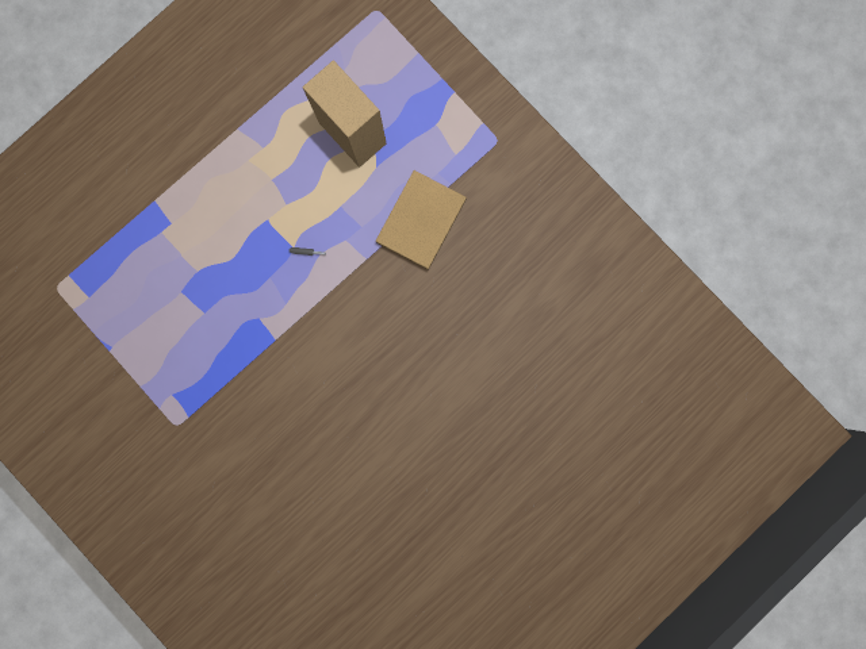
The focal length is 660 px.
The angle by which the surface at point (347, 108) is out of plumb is 90 degrees.
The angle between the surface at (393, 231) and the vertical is 90 degrees.
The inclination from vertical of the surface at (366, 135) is 0 degrees.
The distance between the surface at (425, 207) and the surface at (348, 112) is 17.1 cm.
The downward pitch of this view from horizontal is 86 degrees.
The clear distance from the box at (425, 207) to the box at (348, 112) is 5.7 cm.
